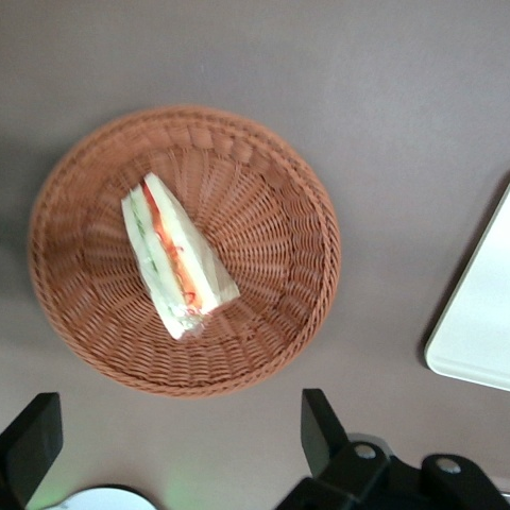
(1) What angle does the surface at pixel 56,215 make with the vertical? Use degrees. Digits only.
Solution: 37
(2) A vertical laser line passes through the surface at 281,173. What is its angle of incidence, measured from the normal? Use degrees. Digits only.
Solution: 66
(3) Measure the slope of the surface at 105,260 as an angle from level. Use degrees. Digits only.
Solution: 3
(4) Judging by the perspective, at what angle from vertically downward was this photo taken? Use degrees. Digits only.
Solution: 20
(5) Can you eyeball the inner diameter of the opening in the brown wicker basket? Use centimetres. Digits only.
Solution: 27.4
